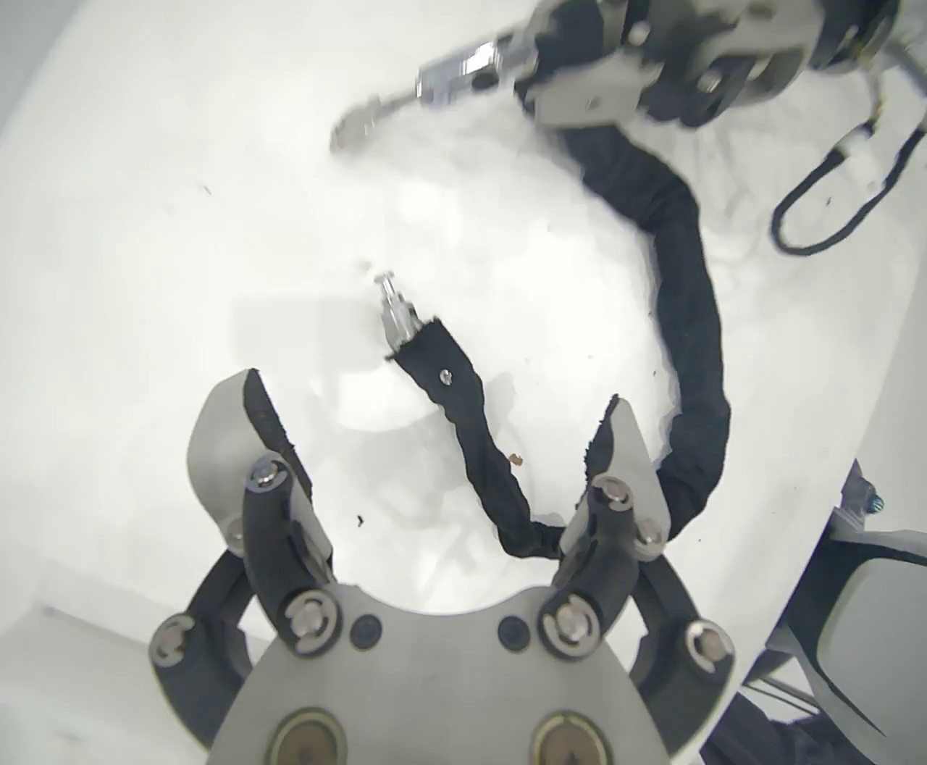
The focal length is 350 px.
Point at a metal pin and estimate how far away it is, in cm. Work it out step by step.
Position in the image: (389, 307)
Opposite edges: (374, 279), (410, 340)
Apparent size = sqrt((410 - 374)**2 + (340 - 279)**2) = 71 px
Actual size ~ 3.6 cm
Depth = focal length * actual size / apparent size = 350 * 3.6 / 71 = 17.7 cm
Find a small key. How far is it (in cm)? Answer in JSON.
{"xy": [355, 125], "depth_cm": 16.8}
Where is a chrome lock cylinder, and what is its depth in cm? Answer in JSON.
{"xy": [457, 68], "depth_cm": 14.0}
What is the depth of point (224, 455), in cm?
8.0
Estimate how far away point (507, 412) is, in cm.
19.8
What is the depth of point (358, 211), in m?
0.173
